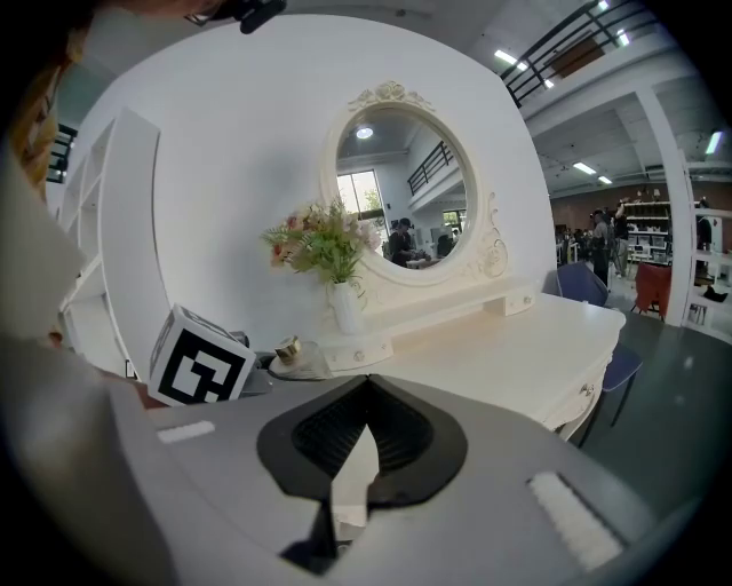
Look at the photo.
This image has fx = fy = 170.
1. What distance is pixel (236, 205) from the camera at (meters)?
0.434 meters
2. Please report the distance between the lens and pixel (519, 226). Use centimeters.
53.1 centimeters
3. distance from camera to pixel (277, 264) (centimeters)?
35.4 centimeters
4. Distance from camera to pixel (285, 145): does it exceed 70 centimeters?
no
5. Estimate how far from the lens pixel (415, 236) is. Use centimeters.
53.9 centimeters
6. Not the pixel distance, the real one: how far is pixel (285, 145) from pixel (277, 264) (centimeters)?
41.5 centimeters
